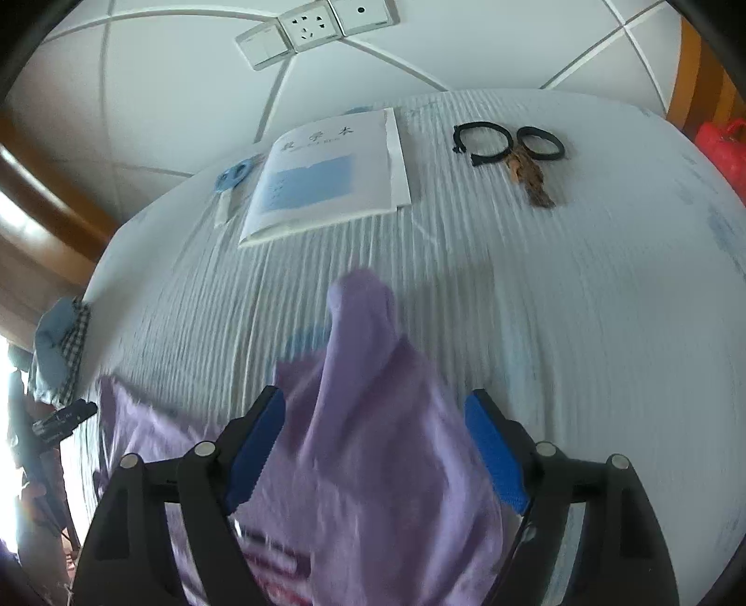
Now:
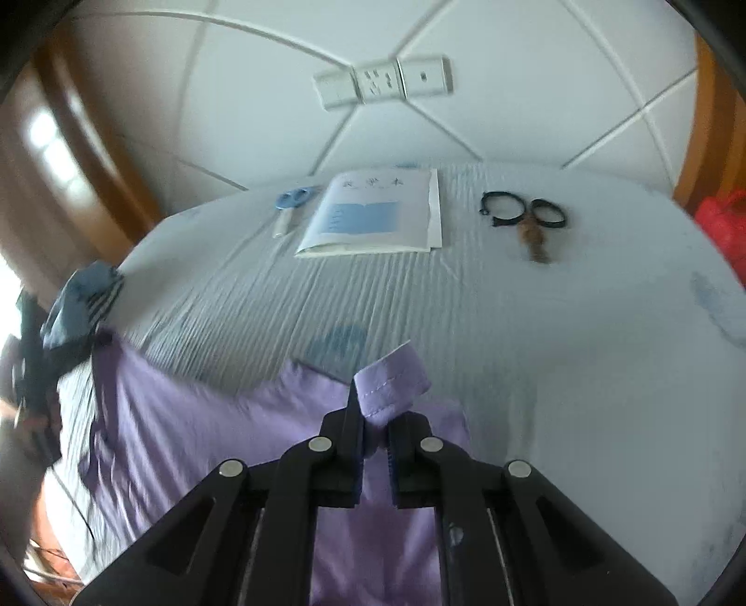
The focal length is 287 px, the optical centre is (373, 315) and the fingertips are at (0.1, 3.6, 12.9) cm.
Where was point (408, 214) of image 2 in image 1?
[363, 168]
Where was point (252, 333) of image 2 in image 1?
[208, 350]
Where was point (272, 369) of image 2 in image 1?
[236, 390]
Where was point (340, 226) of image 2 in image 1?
[283, 199]
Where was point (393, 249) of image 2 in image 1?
[350, 216]
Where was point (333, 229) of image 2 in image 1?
[275, 204]
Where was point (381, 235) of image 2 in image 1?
[334, 201]
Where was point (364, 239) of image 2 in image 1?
[314, 210]
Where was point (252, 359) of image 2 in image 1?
[215, 380]
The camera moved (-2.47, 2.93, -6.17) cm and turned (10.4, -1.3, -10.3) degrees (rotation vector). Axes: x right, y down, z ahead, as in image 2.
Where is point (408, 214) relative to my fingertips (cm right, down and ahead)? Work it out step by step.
Match in image 1: (363, 168)
Lens distortion: small
Without the rotation = (363, 168) rotated by (-10.4, 1.3, 10.3) degrees = (390, 230)
Shift in x = 390 - 408 = -18 px
Pixels from centre = 390 - 373 = 17 px
Depth = (focal length * move right - pixels from centre * move ahead) / shift = (287 * (-2.47) - 17 * (-6.17)) / (-18) = (-708.89 - (-104.89)) / (-18) = -604 / (-18) = 33.6 cm
Right of the camera: about 4.3 cm
Down from the camera: about -12.5 cm
Offset = (right, down, depth) - fingertips = (4.3, -12.5, 33.6) - (0.1, 3.6, 12.9) = (4.2, -16.1, 20.7) cm
Between the fingers? no
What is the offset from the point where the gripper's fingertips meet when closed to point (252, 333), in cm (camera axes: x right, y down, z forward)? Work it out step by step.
Match in image 1: (208, 350)
Lens distortion: too large to triangulate
Depth: about 29.4 cm
Right of the camera: about -13.3 cm
Down from the camera: about 2.0 cm
Offset = (right, down, depth) - fingertips = (-13.3, 2.0, 29.4) - (0.1, 3.6, 12.9) = (-13.4, -1.6, 16.5) cm
Between the fingers? no
